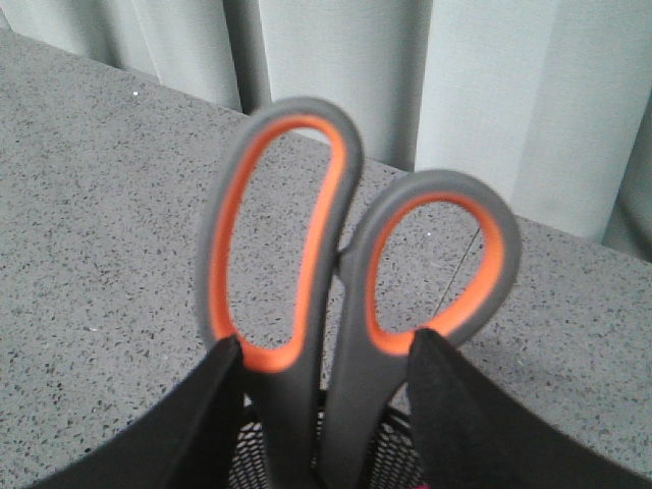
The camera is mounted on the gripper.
lens-to-pixel (x=584, y=106) distance: 27 centimetres.
range pixel (x=35, y=420) to pixel (x=619, y=259): 32 centimetres.
pixel (x=520, y=113) distance from lens: 28 centimetres.
distance to pixel (x=8, y=155) minus distance to pixel (x=619, y=259): 6 centimetres.
range delta pixel (x=316, y=89) minus pixel (x=35, y=420): 13 centimetres.
pixel (x=45, y=167) camera depth: 35 centimetres.
straight-line distance pixel (x=520, y=113) to pixel (x=8, y=155): 35 centimetres.
